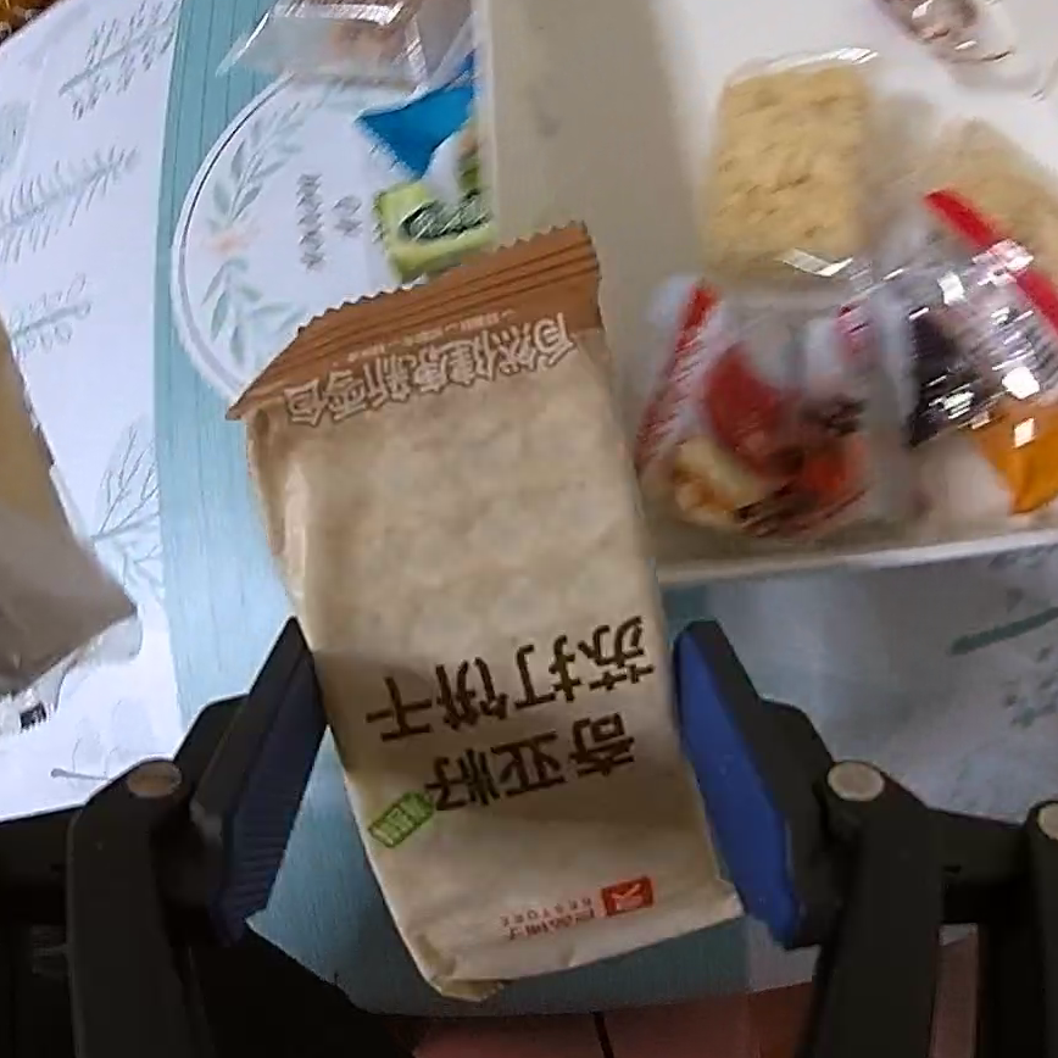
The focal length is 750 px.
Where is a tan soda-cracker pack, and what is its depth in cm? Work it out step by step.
Location: (486, 574)
Edge pixels: (317, 667), (655, 579)
Size in the image = sqrt((655 - 317)**2 + (667 - 579)**2) = 349 px
Physical size ~ 4.9 cm
Distance = focal length * physical size / size in the image = 750 * 4.9 / 349 = 10.5 cm
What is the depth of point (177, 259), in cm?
34.1
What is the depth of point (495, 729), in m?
0.100
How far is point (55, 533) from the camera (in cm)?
14.7
